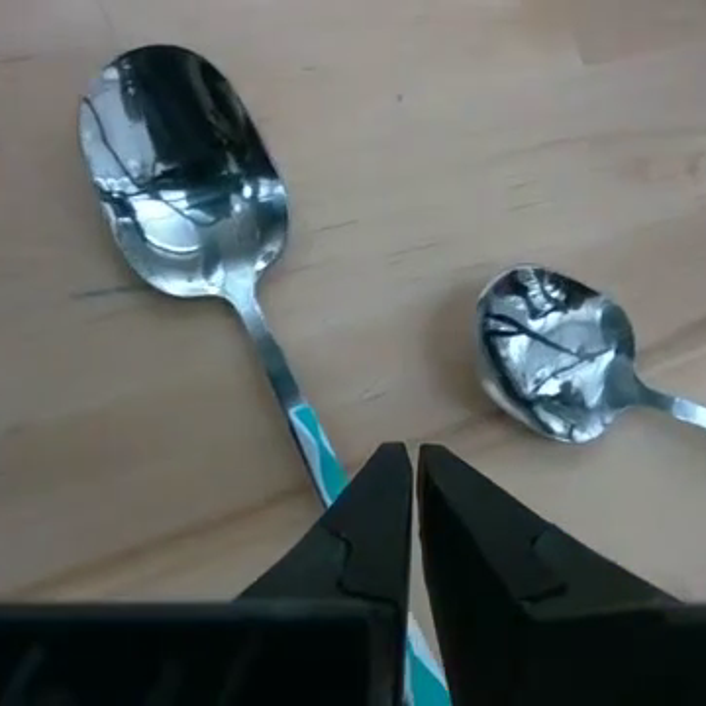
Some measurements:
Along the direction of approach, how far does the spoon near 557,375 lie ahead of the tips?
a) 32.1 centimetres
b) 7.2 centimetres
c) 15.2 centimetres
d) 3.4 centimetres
d)
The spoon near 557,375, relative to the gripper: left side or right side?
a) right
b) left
a)
